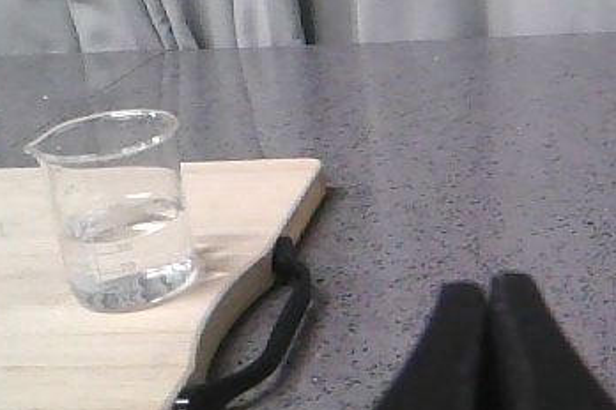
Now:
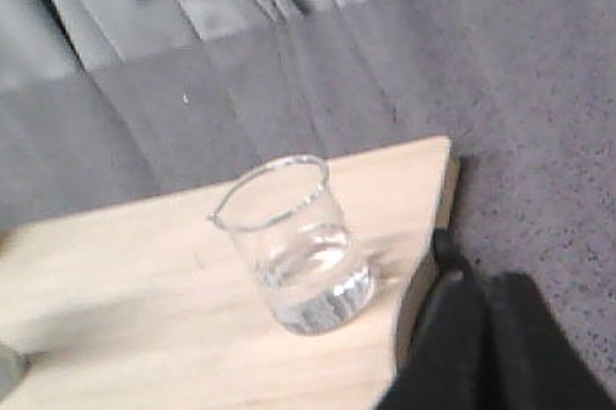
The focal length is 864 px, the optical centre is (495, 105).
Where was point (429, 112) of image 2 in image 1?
[305, 146]
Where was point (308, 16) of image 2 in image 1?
[203, 49]
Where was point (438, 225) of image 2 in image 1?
[285, 233]
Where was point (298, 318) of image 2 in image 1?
[96, 292]
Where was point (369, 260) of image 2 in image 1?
[197, 253]
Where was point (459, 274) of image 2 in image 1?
[296, 286]
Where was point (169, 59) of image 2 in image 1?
[40, 62]
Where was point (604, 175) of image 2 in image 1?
[475, 223]
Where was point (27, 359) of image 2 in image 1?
out of view
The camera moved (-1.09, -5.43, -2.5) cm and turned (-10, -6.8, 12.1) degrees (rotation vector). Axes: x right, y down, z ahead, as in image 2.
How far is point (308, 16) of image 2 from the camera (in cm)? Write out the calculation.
Same point in image 1: (203, 49)
Lens distortion: small
Corrected for the turn = (203, 49) rotated by (10, 6.8, -12.1) degrees = (287, -48)
Shift in y = -48 - 16 = -64 px
Pixels from centre = -48 - 105 = -153 px
Depth = (focal length · move down - pixels from centre · move ahead) / shift = (864 · (-5.43) - (-153) · (-2.5)) / (-64) = (-4691.52 - 382.5) / (-64) = -5074.02 / (-64) = 79.3 cm
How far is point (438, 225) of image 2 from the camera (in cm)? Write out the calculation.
Same point in image 1: (285, 233)
Lens distortion: small
Corrected for the turn = (285, 233) rotated by (10, 6.8, -12.1) degrees = (407, 110)
Shift in y = 110 - 225 = -115 px
Pixels from centre = 110 - 105 = 5 px
Depth = (focal length · move down - pixels from centre · move ahead) / shift = (864 · (-5.43) - 5 · (-2.5)) / (-115) = (-4691.52 - (-12.5)) / (-115) = -4679.02 / (-115) = 40.7 cm
